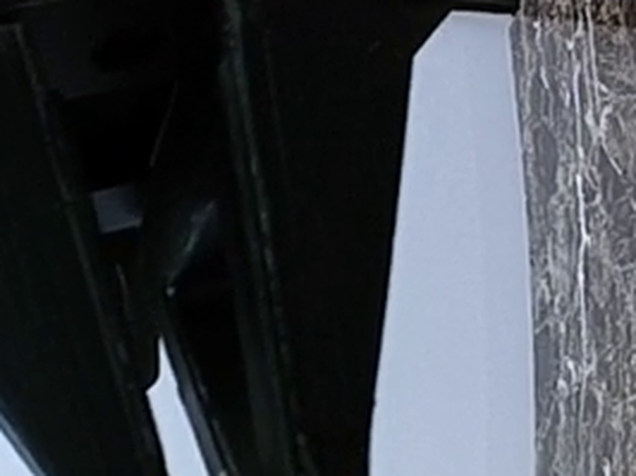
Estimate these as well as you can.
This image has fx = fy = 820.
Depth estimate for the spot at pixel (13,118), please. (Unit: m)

0.063

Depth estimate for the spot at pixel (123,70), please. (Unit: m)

0.081

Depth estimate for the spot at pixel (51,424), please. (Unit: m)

0.066

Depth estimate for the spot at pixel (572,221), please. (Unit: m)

0.617

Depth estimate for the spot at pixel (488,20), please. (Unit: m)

0.864

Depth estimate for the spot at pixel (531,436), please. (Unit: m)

0.707

